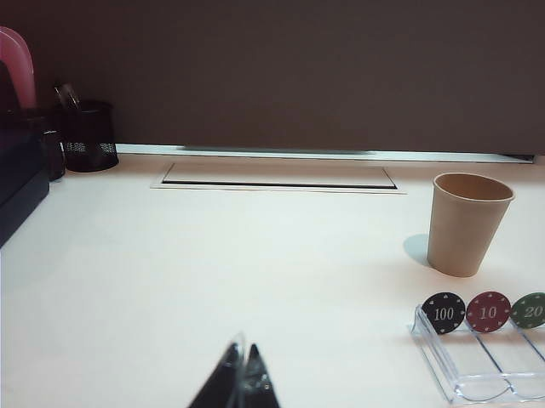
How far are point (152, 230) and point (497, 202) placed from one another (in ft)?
1.221

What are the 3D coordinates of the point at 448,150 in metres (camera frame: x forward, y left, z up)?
(0.706, -0.306, 0.099)

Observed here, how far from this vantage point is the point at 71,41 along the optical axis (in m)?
0.606

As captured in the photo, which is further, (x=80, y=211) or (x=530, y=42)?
(x=530, y=42)

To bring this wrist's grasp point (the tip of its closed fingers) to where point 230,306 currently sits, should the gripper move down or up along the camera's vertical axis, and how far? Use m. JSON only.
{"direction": "down", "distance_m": 0.054}

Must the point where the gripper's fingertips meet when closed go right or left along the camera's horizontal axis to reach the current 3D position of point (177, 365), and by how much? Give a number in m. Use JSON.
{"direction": "left", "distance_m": 0.067}

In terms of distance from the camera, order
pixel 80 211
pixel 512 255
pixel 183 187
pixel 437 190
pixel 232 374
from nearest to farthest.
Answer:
pixel 232 374 → pixel 437 190 → pixel 512 255 → pixel 80 211 → pixel 183 187

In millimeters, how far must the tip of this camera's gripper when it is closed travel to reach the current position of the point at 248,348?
227

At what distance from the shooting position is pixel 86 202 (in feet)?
1.731

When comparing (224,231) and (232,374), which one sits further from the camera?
(224,231)

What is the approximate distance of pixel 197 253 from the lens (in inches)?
16.74

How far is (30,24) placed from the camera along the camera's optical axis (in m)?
0.593

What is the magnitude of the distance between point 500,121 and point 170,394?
0.680 meters

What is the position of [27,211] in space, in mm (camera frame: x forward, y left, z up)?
(480, 311, -8)

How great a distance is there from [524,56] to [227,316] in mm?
631

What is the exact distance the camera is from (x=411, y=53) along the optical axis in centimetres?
62.5

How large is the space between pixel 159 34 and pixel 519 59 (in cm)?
57.9

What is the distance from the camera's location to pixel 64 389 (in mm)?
269

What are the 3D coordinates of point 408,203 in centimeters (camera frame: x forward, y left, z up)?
(56.2, -18.7, 0.2)

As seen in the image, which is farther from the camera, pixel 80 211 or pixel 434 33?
pixel 434 33

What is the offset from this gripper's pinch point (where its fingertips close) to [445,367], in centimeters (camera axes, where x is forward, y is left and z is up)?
(20.2, -13.6, -8.7)

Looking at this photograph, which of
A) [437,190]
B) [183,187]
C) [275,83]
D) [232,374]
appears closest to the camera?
[232,374]

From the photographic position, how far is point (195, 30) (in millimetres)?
601

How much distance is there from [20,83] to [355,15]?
1.686 ft

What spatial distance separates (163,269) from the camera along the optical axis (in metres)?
0.399

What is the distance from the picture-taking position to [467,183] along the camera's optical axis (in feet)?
1.374

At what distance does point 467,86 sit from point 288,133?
309 millimetres
